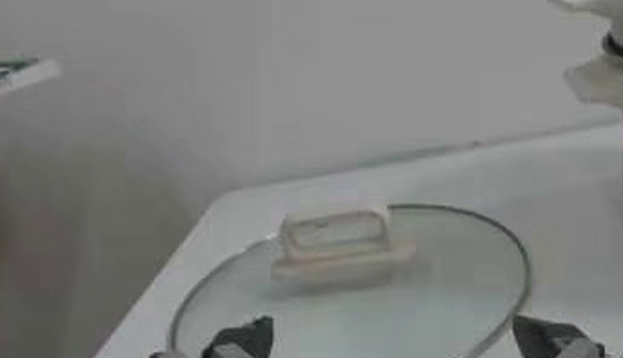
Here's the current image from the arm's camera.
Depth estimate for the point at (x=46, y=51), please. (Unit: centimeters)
About 78.1 centimeters

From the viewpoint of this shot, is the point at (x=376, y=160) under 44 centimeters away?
Nope

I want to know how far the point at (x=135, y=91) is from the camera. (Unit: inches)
About 30.7 inches

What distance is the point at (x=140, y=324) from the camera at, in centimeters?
About 51.5 centimeters

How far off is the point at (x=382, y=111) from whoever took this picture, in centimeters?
About 73.8 centimeters

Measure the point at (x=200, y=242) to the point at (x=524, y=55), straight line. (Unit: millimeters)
About 427 millimeters

